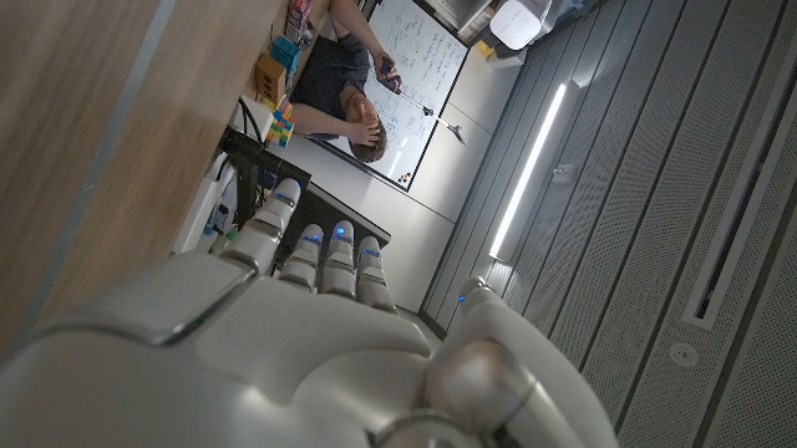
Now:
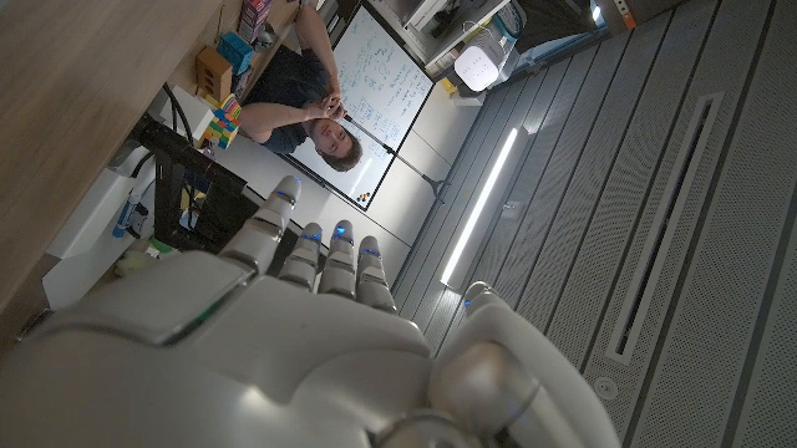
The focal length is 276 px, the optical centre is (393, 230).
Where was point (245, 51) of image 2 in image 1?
[294, 52]
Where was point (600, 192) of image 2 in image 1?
[670, 143]
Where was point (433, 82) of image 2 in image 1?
[468, 48]
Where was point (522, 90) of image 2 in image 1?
[569, 38]
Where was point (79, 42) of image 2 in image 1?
[191, 74]
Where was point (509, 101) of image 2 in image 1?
[554, 54]
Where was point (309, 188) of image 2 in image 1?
[352, 175]
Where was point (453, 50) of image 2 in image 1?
[488, 8]
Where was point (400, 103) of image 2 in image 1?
[434, 77]
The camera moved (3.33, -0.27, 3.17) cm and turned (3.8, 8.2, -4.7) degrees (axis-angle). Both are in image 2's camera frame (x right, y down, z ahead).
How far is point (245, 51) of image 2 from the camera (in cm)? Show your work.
Match in image 1: (294, 52)
Lens distortion: small, but non-square pixels can throw off triangulation
Depth ≈ 64.6 cm
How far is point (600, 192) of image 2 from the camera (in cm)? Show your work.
Match in image 1: (670, 143)
Lens distortion: small
With the camera's turn undone = (670, 143) rotated by (-3.8, -8.2, 4.7) degrees = (602, 190)
Shift in x = 602 − 600 = 2 px, too small to triangulate
Depth ≈ 147.6 cm
